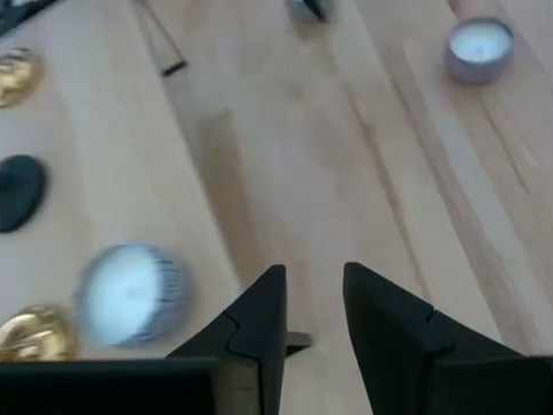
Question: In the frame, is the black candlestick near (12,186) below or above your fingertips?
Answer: In the frame, the black candlestick near (12,186) is above the fingertips.

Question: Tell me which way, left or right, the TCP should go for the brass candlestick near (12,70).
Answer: I'd say left.

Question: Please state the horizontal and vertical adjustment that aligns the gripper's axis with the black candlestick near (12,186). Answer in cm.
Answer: It's 22.0 cm left and 2.5 cm down in the gripper's frame.

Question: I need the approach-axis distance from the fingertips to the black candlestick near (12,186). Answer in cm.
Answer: 18.3 cm from the fingertips.

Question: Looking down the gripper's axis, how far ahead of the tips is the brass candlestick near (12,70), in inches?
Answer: 11.0 in or so.

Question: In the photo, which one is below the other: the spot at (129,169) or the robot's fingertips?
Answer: The robot's fingertips appear below the spot at (129,169) in the photo.

